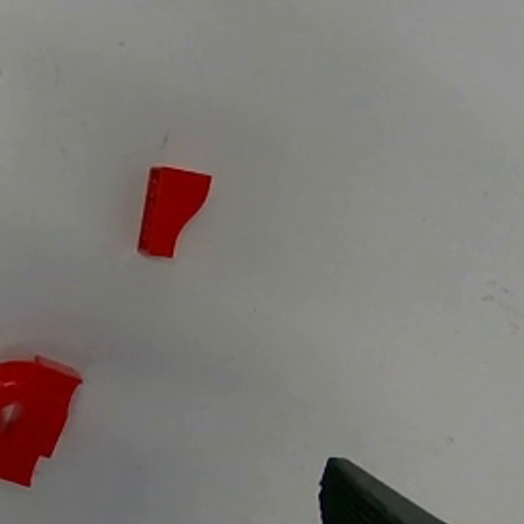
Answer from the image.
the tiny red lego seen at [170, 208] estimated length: 1.2 inches.
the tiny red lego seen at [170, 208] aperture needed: 0.7 inches.
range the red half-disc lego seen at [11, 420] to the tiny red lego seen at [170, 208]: 3.7 inches.
